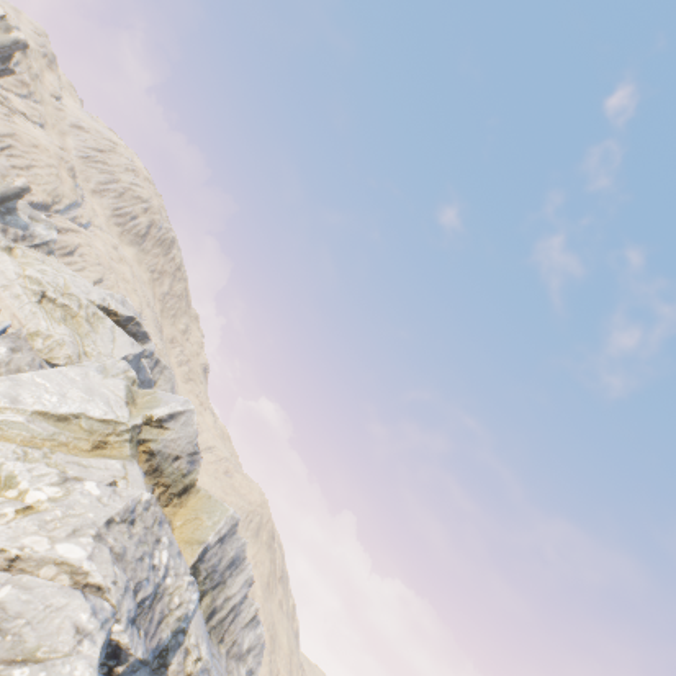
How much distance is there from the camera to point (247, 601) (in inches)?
1251

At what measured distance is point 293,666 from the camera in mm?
70467

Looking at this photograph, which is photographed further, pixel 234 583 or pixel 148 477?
pixel 234 583

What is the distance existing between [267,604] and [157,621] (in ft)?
181

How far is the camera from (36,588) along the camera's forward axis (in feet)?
44.4

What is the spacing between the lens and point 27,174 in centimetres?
6796

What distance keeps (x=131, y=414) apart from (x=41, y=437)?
161 inches

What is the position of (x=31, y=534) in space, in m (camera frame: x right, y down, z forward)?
(-8.25, 5.37, 15.16)

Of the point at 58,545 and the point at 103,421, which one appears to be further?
the point at 103,421

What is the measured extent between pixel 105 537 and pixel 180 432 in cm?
1179

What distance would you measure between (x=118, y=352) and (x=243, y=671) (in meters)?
20.8

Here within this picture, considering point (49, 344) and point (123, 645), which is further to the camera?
point (49, 344)

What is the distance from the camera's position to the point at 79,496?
1747cm

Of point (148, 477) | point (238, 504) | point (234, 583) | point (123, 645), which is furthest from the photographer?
point (238, 504)

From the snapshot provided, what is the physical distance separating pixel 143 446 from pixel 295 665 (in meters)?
58.7

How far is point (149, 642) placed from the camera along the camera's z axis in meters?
19.4

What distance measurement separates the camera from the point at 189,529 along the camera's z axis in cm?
2789

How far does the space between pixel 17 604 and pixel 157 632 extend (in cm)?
853

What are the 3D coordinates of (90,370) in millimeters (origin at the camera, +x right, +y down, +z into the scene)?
(-12310, 1681, 27826)

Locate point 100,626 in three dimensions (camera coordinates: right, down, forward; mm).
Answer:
(-5579, 6868, 13054)

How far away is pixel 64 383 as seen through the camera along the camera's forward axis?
1032 inches

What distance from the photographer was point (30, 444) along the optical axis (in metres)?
23.5

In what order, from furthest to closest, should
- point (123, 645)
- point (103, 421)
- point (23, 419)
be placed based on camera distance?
point (103, 421) > point (23, 419) > point (123, 645)
